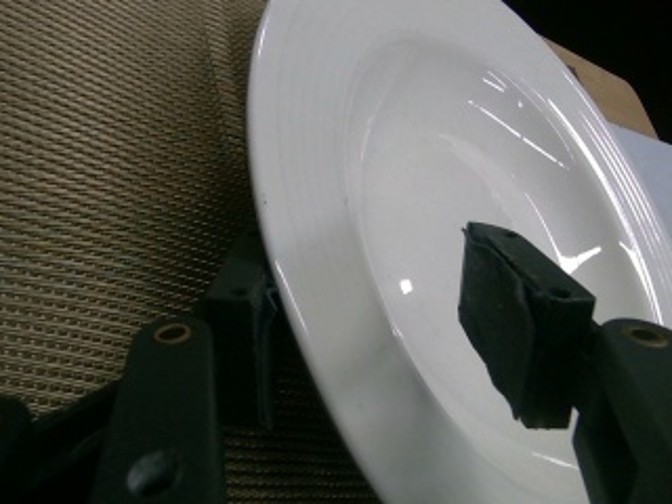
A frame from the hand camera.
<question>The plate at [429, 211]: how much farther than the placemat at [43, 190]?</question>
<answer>roughly 6.6 cm</answer>
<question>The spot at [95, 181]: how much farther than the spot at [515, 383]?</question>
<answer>roughly 2.4 cm</answer>
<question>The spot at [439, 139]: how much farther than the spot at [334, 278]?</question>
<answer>roughly 9.5 cm</answer>
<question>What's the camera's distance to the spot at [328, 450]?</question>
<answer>roughly 11.3 cm</answer>
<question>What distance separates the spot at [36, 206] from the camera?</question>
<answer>roughly 9.3 cm</answer>
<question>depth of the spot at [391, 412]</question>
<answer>roughly 7.5 cm</answer>
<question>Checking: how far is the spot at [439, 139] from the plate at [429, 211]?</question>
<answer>roughly 3.3 cm</answer>
